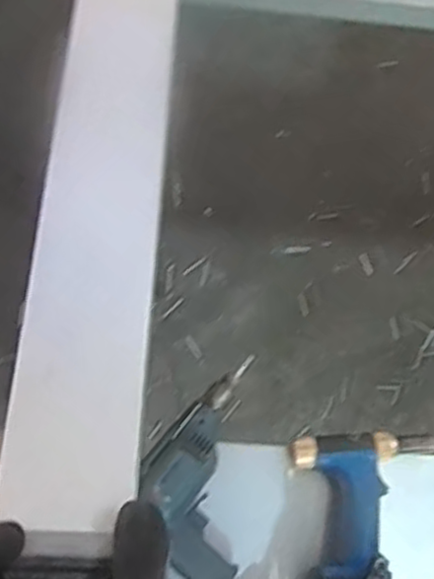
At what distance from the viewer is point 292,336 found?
144.1cm

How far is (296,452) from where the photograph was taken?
794 millimetres

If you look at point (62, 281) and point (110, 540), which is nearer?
point (110, 540)

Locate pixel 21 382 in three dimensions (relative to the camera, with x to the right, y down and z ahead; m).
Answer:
(-0.149, 0.071, 0.567)

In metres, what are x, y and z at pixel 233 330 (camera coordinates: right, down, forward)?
(0.034, 0.081, 1.433)

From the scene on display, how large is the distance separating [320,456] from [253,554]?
128 millimetres

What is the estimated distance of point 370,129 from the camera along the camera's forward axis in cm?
156.2

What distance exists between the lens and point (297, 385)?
143.3 cm

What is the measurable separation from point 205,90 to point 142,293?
3.225 ft

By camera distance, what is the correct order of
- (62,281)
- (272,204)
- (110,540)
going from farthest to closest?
(272,204) → (62,281) → (110,540)

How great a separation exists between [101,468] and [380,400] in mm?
985

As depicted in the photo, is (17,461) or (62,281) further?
(62,281)

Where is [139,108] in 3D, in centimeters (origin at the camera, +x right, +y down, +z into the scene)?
(-7.0, -16.6, 66.7)

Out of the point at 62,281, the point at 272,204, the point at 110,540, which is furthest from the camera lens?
the point at 272,204

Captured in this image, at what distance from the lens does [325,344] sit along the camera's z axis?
144.6 centimetres

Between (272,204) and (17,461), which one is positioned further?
(272,204)

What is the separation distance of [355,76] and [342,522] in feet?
3.56

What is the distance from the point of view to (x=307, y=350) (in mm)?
1439

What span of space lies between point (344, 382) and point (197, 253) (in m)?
0.39

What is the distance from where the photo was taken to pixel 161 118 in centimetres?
66.9

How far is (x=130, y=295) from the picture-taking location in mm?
602

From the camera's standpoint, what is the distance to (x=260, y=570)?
2.575 ft

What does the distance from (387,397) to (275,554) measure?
705mm
